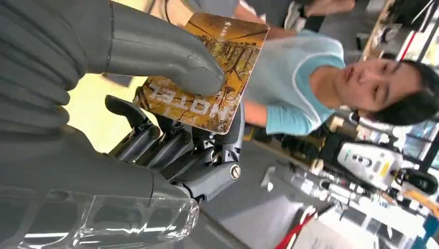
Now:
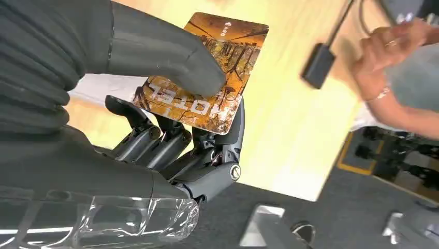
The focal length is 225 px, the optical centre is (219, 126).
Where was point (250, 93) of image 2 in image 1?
hidden
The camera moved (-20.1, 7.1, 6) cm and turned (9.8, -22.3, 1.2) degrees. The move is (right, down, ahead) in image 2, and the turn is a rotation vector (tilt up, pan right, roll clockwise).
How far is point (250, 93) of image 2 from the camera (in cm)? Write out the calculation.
In image 1: hidden, so can't triangulate
Depth ~ 35.5 cm
